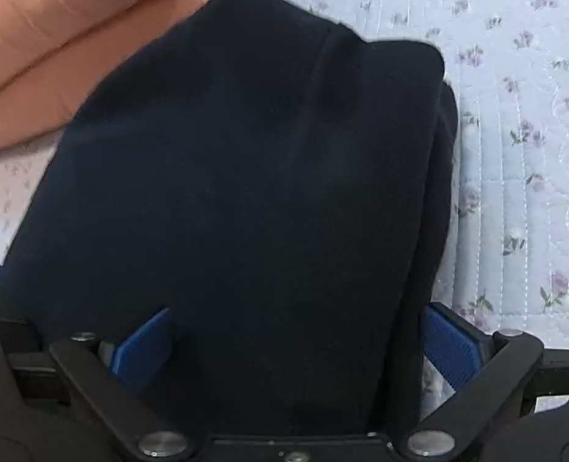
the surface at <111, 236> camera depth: 17.4cm
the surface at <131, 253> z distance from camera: 16.5cm
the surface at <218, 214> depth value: 15.3cm
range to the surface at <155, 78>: 19.3cm
